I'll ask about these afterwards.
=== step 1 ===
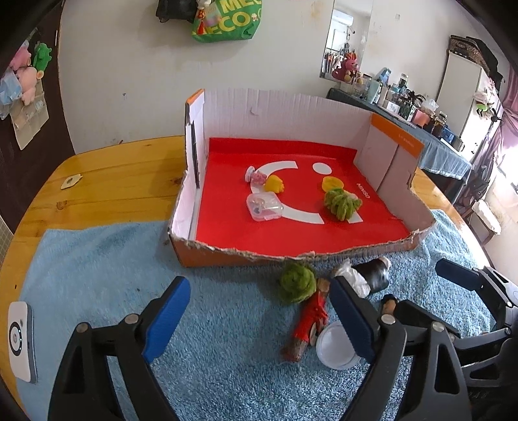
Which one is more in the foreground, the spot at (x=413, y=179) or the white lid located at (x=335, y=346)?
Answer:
The white lid located at (x=335, y=346)
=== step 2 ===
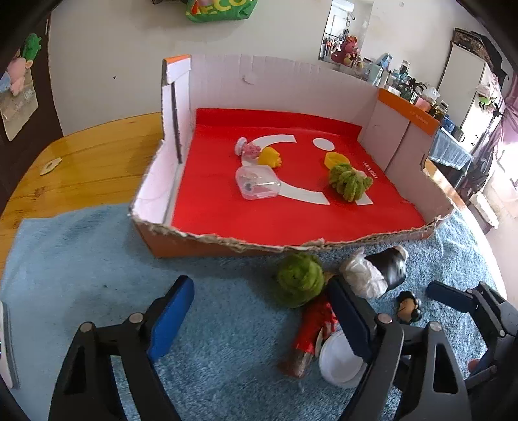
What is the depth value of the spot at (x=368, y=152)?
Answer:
26.7 centimeters
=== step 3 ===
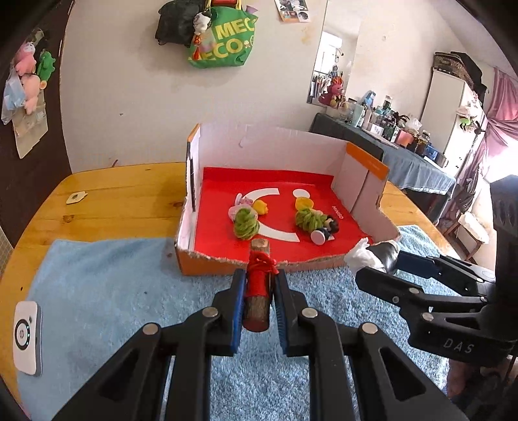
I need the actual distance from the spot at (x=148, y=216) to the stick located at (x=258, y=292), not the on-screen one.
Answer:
24.3 centimeters
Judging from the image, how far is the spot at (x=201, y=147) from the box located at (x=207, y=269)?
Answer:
21.4 centimeters
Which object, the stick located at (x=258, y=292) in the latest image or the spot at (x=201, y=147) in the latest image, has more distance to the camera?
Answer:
The spot at (x=201, y=147) in the latest image
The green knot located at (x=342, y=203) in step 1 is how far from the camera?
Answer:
20.6 centimeters
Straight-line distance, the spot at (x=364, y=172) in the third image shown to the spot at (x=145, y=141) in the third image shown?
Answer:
129.4 centimeters
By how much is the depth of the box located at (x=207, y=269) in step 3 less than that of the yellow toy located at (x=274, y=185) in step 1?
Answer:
4.3 centimeters
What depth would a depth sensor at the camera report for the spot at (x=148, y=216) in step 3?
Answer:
27.0 centimeters
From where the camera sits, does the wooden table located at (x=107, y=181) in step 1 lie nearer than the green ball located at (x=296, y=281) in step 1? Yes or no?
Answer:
No
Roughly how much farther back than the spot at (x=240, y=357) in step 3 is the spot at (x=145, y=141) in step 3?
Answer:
92.1 centimeters
